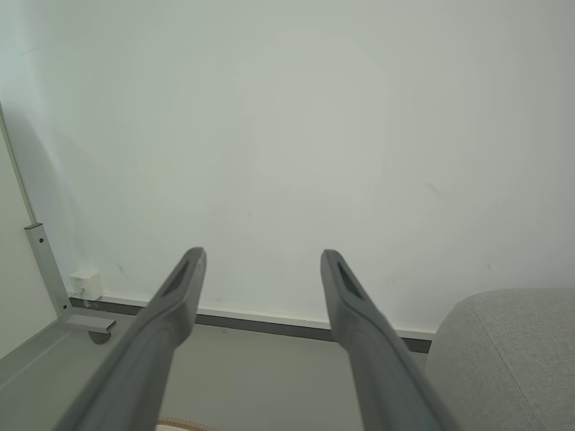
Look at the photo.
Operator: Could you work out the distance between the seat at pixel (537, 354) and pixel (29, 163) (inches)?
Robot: 49.1 inches
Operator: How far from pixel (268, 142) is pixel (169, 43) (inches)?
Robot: 12.2 inches
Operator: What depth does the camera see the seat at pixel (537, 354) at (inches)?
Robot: 12.6 inches
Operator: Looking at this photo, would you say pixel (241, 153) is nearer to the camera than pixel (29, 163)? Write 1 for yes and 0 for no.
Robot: 1
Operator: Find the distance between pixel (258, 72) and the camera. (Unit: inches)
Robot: 25.4 inches
